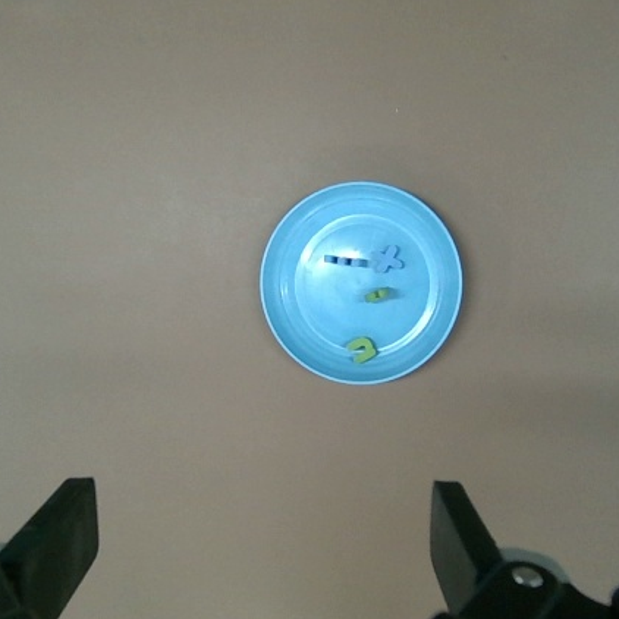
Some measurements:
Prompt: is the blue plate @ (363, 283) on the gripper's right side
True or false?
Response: true

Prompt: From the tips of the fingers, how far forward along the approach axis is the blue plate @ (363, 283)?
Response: Along where the gripper points, the separation between its tips and the blue plate @ (363, 283) is 41.8 centimeters.

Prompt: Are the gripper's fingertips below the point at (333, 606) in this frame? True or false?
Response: False.

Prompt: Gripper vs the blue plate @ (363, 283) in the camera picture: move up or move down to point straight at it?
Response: To line up on the blue plate @ (363, 283), the camera view shows the gripper should go up.

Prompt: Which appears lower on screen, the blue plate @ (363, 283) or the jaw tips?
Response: The jaw tips are lower in the photo.

